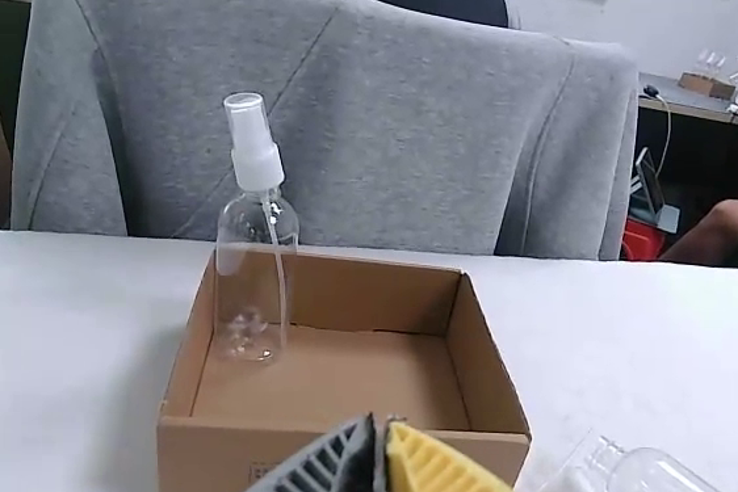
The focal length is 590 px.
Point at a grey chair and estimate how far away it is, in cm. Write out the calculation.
Pixel: (395, 123)
Opposite edges: (19, 103), (634, 135)
Apparent span = √((634 − 19)² + (135 − 103)²) = 616 px
Actual span ≈ 46.5 cm
Depth = focal length × actual span / apparent span = 590 × 46.5 / 616 = 44.5 cm
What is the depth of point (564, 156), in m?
0.517
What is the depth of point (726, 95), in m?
1.655
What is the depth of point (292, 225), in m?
0.310
